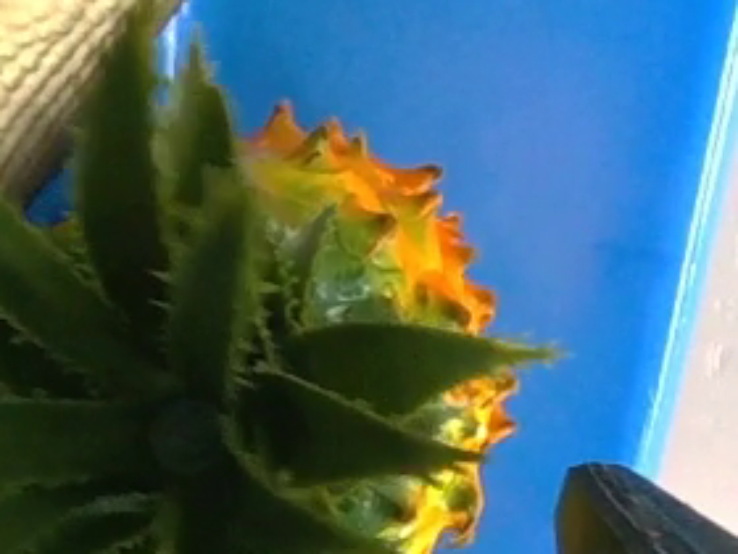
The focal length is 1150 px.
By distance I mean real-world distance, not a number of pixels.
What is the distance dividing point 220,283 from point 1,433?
0.026 metres

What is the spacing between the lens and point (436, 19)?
0.248 m

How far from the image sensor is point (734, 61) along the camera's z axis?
233 mm

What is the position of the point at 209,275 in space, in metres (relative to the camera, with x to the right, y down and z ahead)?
(-0.016, 0.000, 0.114)

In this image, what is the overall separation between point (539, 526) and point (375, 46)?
0.396 feet

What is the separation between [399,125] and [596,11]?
0.050 m

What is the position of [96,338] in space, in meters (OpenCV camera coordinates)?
(-0.028, 0.006, 0.116)

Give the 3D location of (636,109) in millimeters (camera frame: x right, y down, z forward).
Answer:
(55, -34, 240)

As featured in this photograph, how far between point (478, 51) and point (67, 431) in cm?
15.8

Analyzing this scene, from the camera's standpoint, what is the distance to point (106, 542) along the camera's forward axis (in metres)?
0.116

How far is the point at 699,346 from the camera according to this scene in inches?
19.99

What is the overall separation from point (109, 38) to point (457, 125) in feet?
0.282

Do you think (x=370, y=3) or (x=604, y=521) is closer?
(x=604, y=521)

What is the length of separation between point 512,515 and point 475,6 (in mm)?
119

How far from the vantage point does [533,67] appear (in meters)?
0.245

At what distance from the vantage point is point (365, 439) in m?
0.110

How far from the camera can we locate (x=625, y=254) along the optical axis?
25.2 centimetres

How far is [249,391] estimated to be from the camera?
0.115 metres

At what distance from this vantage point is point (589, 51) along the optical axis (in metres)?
0.239
